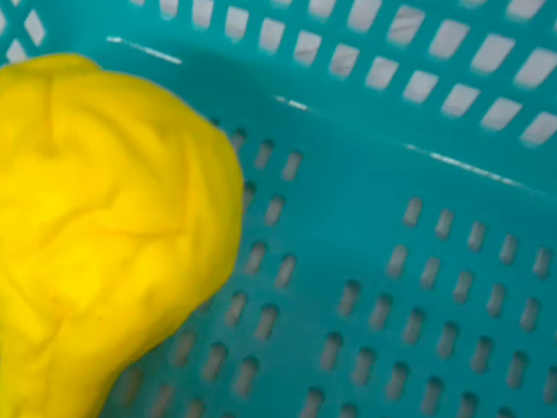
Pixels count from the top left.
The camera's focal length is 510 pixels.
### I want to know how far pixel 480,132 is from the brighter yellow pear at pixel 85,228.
Approx. 12 cm

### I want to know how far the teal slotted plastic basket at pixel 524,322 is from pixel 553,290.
Approx. 1 cm

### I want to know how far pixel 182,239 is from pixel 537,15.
Approx. 10 cm

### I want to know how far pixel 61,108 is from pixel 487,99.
Approx. 12 cm

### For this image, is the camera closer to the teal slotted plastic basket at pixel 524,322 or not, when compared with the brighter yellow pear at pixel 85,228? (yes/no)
No

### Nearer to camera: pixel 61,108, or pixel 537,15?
Pixel 61,108

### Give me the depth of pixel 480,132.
Approx. 17 cm

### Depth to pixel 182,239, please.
Approx. 9 cm

